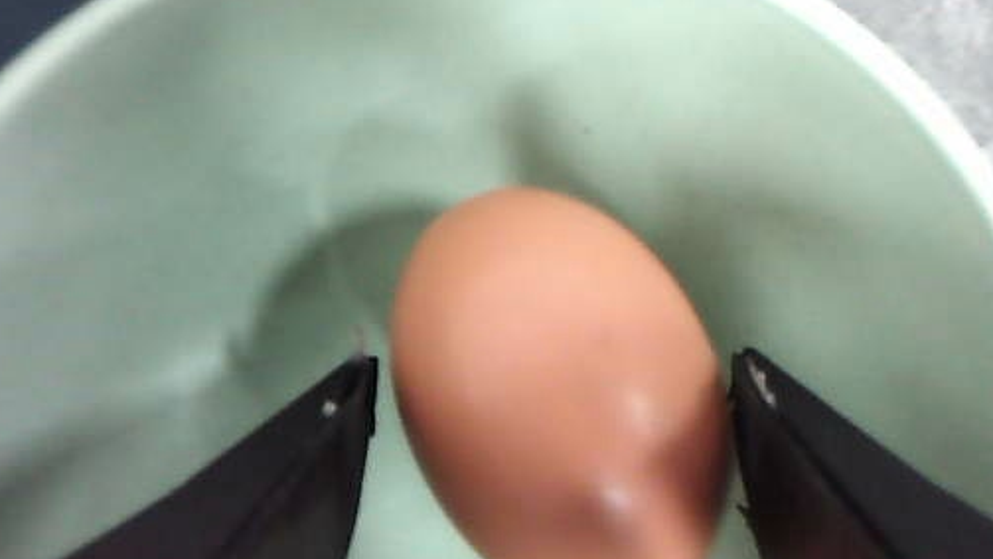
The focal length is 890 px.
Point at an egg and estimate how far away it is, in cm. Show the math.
Position in the image: (557, 374)
Opposite edges: (423, 470), (704, 330)
Size in pixels = sqrt((704 - 423)^2 + (470 - 330)^2) = 314 px
True size ≈ 4.0 cm
Distance from the camera = focal length * true size / size in pixels = 890 * 4.0 / 314 = 11.3 cm
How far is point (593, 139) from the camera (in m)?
0.137
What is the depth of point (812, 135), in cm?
11.6
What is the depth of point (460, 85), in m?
0.128
